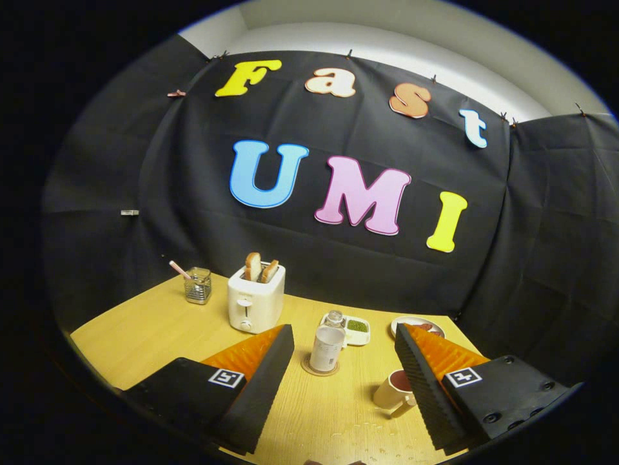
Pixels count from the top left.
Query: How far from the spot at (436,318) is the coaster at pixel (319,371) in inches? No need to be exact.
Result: 24in
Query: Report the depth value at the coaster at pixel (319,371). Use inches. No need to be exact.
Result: 15in
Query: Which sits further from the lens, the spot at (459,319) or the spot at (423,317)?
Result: the spot at (459,319)
